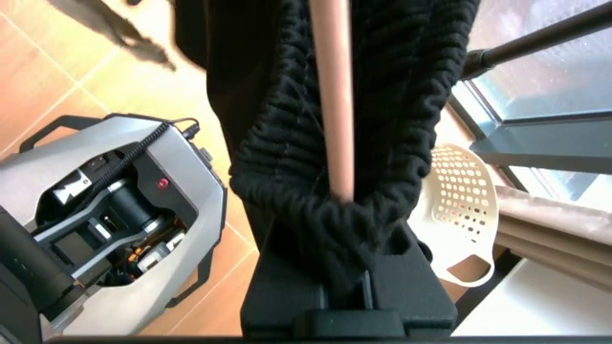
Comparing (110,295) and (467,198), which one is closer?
(110,295)

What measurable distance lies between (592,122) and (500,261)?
0.706m

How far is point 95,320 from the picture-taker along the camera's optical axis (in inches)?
32.65

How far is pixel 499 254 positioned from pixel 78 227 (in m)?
1.567

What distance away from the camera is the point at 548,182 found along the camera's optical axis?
1.257 metres

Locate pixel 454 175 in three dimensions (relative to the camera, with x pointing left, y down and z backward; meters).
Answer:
(-0.543, 0.013, -1.097)

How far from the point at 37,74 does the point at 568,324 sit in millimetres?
1903

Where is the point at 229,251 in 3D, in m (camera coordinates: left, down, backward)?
(0.278, 0.301, -1.154)

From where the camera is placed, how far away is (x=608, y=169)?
76.9 centimetres

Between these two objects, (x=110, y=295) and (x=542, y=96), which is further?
(x=542, y=96)

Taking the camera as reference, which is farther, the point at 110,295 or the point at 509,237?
the point at 509,237

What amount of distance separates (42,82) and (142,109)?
0.313 metres

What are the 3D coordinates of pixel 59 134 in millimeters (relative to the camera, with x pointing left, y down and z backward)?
(670, -103, -838)

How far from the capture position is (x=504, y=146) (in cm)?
110.1

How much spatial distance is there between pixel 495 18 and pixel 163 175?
1094 millimetres

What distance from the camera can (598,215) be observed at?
0.864m

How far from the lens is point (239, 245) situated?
1.158 metres

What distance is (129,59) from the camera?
102.8 centimetres

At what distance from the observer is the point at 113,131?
81.4cm

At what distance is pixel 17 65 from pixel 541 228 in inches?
69.62

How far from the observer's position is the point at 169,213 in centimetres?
94.0
